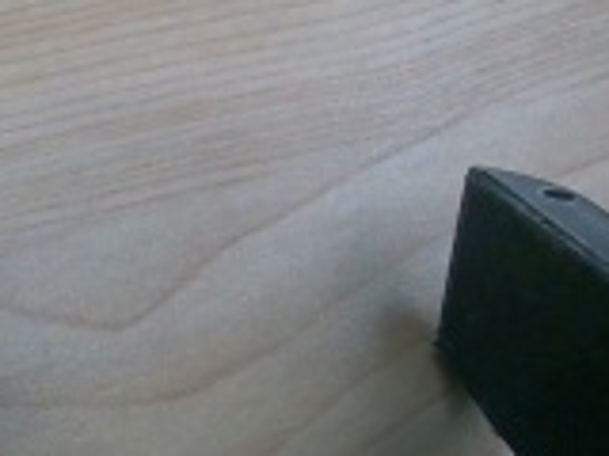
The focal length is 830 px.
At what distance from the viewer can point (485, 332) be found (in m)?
0.094

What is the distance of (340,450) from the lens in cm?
10.3

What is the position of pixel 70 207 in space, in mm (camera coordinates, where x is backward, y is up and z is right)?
(-109, 3, -32)

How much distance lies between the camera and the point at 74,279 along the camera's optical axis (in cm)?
10.5

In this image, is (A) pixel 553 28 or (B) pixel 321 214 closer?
(B) pixel 321 214

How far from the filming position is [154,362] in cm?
10.3

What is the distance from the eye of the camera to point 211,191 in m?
0.115

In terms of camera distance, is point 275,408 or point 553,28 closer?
point 275,408

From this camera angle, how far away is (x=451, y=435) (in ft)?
0.352

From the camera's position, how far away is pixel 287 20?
13.1 cm

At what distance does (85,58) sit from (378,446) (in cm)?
6.8

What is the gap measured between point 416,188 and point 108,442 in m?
0.055

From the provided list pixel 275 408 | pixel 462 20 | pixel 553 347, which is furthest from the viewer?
pixel 462 20

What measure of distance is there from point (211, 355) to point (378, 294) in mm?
24

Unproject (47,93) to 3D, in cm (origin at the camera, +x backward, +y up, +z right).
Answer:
(-11.6, 2.0, -3.8)

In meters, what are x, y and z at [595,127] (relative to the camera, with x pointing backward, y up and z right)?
(-0.133, 0.015, 0.041)

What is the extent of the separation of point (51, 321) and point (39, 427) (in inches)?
0.53

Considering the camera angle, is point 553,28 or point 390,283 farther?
point 553,28

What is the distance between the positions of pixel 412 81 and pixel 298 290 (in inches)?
1.55

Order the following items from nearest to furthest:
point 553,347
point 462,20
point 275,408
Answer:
point 553,347 → point 275,408 → point 462,20

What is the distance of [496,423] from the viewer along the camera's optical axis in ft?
0.307

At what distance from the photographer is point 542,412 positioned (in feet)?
0.276
